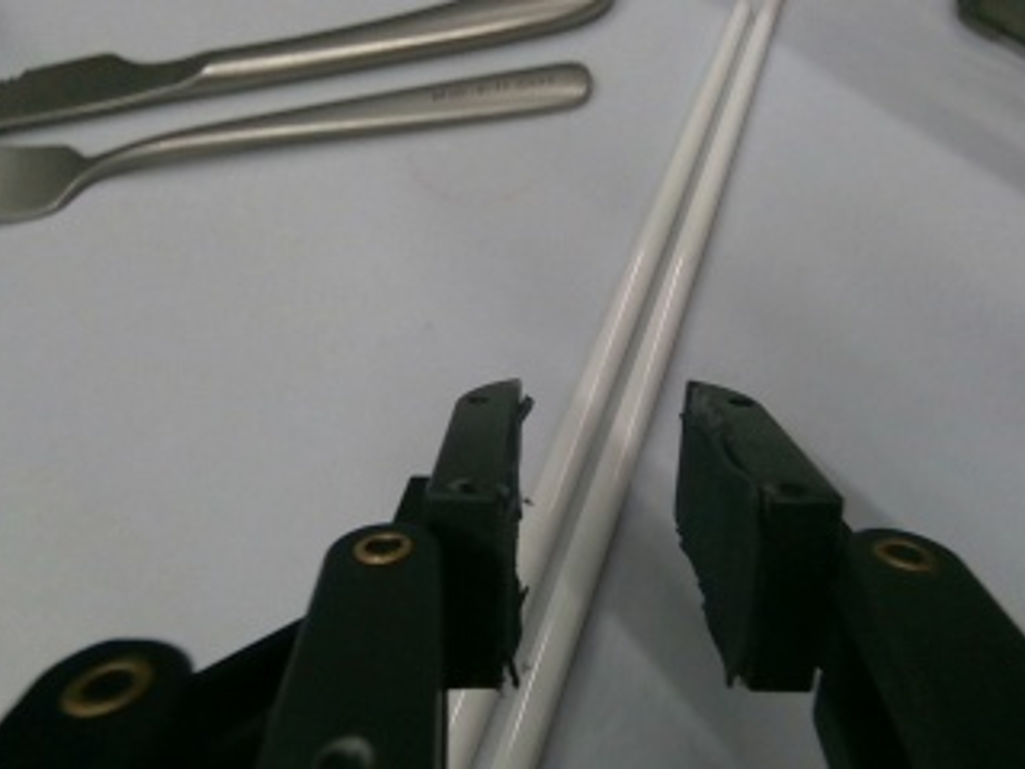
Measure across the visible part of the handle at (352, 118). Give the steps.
Actual span ≈ 12.6 cm
Edge pixels: (97, 158), (591, 82)
Span in pixels = √((591 - 97)² + (158 - 82)²) = 500 px
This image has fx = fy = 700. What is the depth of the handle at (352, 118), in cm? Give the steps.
Depth = focal length × actual span / span in pixels = 700 × 12.6 / 500 = 17.6 cm
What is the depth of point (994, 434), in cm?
12.3
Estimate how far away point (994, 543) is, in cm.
11.7
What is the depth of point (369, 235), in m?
0.160
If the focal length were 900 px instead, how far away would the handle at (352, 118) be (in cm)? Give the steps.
Depth = focal length × actual span / span in pixels = 900 × 12.6 / 500 = 22.7 cm
